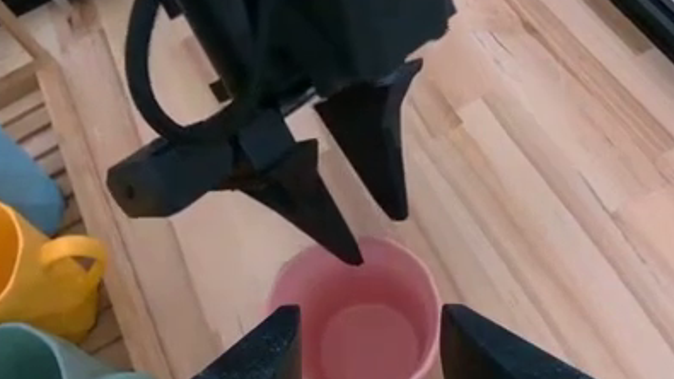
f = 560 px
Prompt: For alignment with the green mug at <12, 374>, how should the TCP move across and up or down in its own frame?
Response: The sideways and vertical offset from the gripper's axis to the green mug at <12, 374> is 19.2 cm to the left and 13.4 cm down.

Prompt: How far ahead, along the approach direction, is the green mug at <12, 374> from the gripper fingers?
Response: 17.3 cm.

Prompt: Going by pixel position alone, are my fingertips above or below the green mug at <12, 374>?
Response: The fingertips appear above the green mug at <12, 374> in the photo.

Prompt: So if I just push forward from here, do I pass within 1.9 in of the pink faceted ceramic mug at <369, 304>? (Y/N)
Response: N.

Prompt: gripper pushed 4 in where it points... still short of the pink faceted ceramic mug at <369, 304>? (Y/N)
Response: Y.

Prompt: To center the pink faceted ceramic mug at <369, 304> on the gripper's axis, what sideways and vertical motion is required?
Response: You'd move 1.6 cm to the right and 11.5 cm down.

